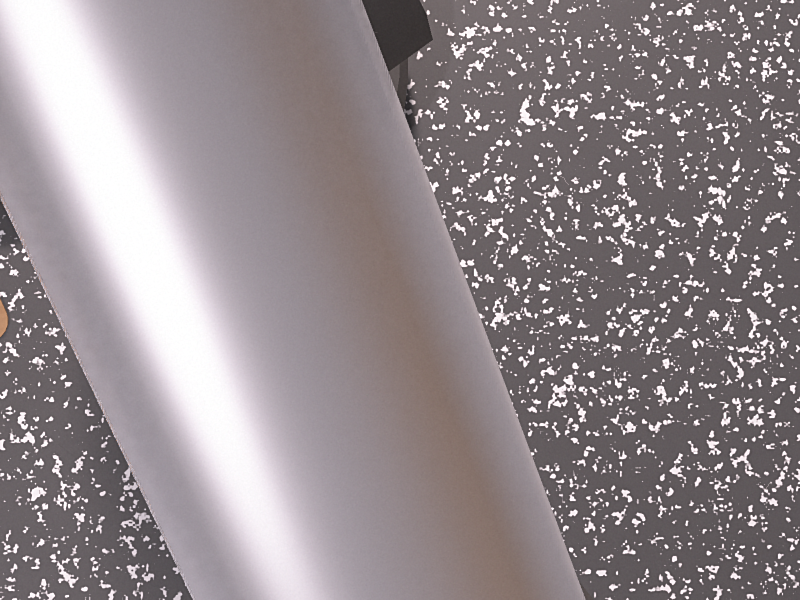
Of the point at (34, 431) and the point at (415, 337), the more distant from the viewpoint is the point at (34, 431).
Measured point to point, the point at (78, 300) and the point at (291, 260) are 4.5 cm apart.
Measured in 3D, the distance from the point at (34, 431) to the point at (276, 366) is 44.4 cm.
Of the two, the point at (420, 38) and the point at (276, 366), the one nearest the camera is the point at (276, 366).
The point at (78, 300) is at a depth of 27.6 cm.
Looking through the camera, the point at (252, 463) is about 27.6 cm away.
